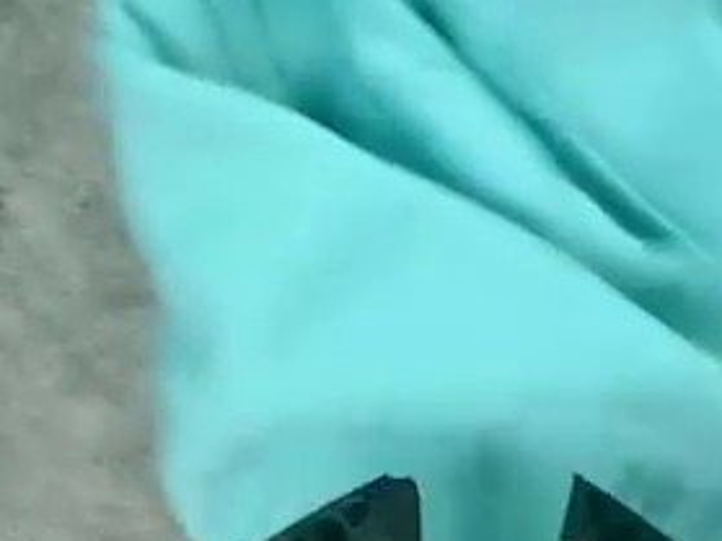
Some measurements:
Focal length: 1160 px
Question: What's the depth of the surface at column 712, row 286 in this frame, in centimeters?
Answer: around 12.9 cm

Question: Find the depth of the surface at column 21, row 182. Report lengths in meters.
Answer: around 0.145 m

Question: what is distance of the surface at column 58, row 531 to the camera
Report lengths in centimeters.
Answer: around 16.0 cm

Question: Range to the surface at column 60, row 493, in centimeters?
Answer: around 15.9 cm

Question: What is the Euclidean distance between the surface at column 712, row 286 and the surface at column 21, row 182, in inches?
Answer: around 3.2 in

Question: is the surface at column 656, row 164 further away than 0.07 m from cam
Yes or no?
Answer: yes

